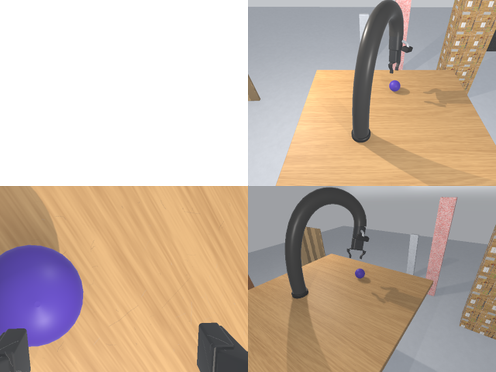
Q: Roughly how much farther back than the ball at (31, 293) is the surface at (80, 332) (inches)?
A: 3.2 inches
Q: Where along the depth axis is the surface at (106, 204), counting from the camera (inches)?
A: 10.6 inches
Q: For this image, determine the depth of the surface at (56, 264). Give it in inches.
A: 8.2 inches
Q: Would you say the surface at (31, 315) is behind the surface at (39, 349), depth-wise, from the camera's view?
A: Nope
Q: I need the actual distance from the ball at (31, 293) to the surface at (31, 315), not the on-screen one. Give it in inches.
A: 0.5 inches
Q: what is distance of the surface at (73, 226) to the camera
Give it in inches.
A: 10.4 inches
